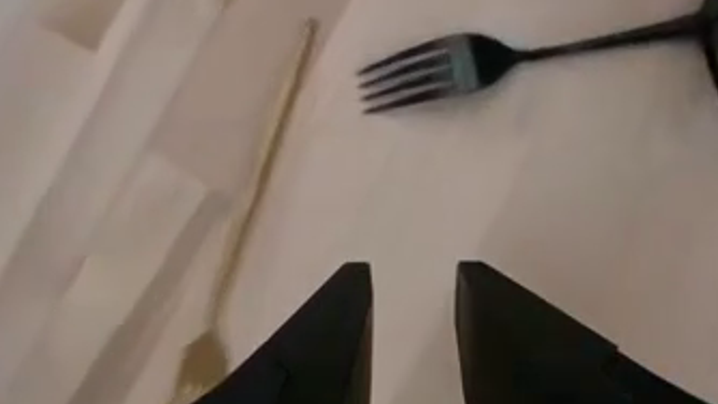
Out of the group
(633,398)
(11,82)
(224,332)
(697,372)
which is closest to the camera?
(633,398)

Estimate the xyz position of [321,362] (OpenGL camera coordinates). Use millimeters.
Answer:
(-4, -16, -71)

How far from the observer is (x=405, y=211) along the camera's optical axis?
0.280 meters

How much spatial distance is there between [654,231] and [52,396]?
0.835ft

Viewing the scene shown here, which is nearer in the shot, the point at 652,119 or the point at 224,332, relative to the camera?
the point at 652,119

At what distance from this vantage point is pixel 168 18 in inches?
12.02

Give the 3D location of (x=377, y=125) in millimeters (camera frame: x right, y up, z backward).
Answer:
(7, 31, -285)

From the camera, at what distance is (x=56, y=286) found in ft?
0.991

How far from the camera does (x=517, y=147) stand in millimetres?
274

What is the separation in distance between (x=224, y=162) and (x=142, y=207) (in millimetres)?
41

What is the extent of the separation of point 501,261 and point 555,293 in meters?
0.023

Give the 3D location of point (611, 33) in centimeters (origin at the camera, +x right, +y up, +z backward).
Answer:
(9.9, 6.6, -27.2)

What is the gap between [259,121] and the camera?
0.962 ft

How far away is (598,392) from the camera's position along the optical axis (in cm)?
6.6

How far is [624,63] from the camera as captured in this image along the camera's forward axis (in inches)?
10.64

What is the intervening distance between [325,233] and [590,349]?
21.1 centimetres

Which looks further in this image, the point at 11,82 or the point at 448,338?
the point at 11,82

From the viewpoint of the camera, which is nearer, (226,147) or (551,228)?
(551,228)

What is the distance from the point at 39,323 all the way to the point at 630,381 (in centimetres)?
28.8

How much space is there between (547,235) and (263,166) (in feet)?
0.386

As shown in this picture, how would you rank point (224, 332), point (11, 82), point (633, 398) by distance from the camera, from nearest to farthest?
point (633, 398) < point (224, 332) < point (11, 82)

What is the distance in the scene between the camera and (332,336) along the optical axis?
0.077 metres

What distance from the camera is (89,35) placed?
0.311 m
